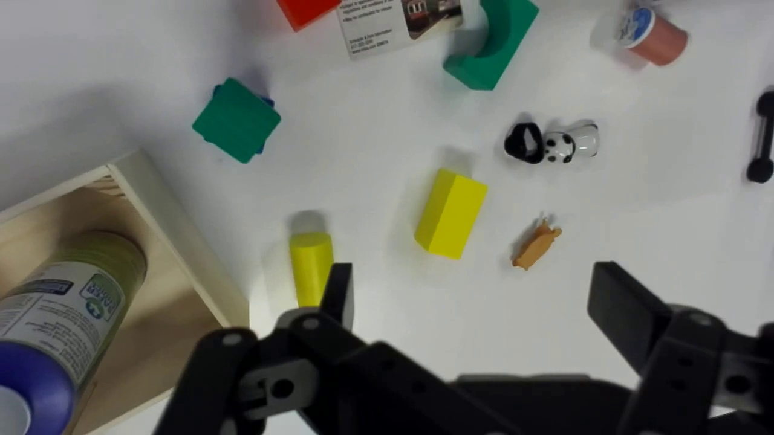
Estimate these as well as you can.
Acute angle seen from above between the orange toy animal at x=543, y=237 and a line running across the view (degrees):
44
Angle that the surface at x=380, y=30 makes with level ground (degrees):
2
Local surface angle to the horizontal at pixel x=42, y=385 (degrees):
38
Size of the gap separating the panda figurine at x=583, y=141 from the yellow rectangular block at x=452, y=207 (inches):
2.4
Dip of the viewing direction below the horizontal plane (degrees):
67
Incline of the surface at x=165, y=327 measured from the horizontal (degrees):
3
